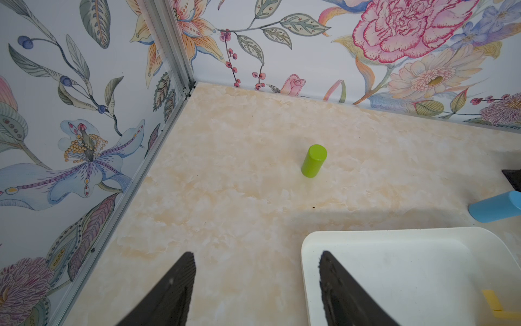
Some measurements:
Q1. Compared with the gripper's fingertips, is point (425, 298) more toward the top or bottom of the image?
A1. bottom

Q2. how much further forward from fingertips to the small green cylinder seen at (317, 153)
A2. approx. 197 mm

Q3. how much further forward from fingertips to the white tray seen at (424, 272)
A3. approx. 99 mm

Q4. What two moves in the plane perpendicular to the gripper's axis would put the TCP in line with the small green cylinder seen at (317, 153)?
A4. 93 mm right, 34 mm down

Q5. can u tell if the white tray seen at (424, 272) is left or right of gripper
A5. right

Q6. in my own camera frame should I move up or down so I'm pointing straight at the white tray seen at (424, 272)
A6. down

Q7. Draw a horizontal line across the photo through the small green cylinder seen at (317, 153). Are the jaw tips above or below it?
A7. below

